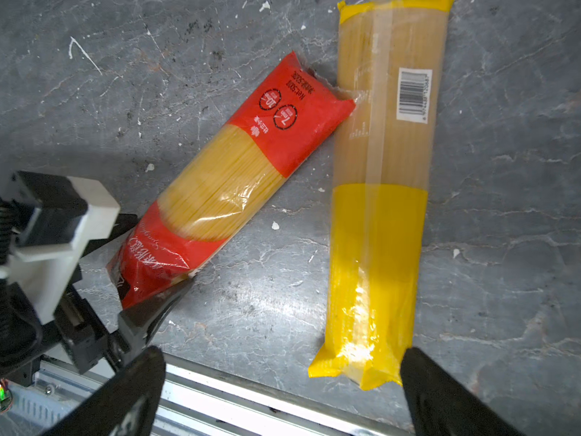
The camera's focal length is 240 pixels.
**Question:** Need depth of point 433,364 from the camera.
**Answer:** The estimated depth of point 433,364 from the camera is 3.2 in.

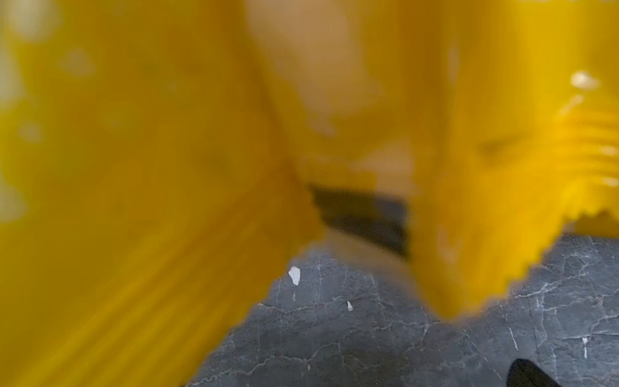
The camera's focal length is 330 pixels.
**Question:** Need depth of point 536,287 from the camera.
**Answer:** The estimated depth of point 536,287 from the camera is 5.9 in.

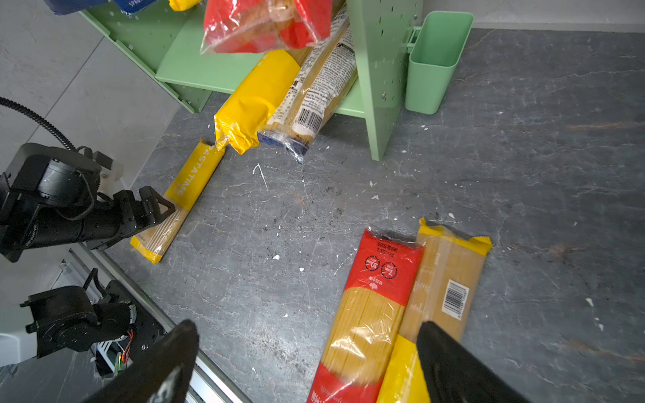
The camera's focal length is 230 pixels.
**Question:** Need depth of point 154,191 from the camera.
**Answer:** The estimated depth of point 154,191 from the camera is 16.0 in.

